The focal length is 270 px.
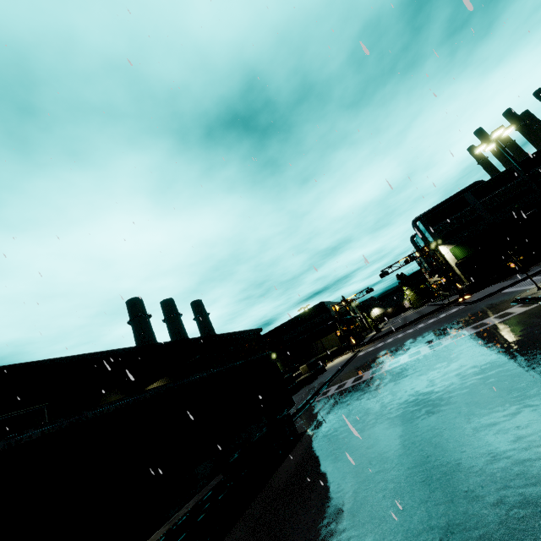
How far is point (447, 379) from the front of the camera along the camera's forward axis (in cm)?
1013

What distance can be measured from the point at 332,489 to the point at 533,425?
4.47 meters

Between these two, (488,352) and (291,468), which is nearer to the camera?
(291,468)

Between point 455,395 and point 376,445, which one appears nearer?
point 376,445

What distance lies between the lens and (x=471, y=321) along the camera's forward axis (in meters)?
19.7

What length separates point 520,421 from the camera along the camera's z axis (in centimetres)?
558

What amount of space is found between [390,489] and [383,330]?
72962 millimetres

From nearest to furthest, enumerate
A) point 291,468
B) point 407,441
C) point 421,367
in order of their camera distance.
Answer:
point 407,441 < point 291,468 < point 421,367

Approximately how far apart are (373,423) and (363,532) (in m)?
5.30

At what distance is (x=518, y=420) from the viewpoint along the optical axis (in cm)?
564

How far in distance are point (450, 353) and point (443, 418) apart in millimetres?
7726

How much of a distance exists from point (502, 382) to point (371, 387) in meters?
7.96

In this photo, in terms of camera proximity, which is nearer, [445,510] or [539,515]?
[539,515]

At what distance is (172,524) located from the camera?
28.3ft

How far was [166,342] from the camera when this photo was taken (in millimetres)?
30000

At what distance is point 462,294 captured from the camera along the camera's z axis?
3738 centimetres

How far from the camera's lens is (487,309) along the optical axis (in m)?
21.4

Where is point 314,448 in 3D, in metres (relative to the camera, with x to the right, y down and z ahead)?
(1.63, 6.53, 9.93)

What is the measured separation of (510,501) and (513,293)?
2557 centimetres

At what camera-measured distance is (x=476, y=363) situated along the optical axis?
10406 mm

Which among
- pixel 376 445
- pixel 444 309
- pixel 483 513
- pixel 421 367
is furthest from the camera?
pixel 444 309

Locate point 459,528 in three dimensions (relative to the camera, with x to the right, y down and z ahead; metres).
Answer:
(2.70, 3.69, 3.87)

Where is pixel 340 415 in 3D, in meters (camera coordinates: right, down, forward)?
(3.23, 6.72, 12.54)
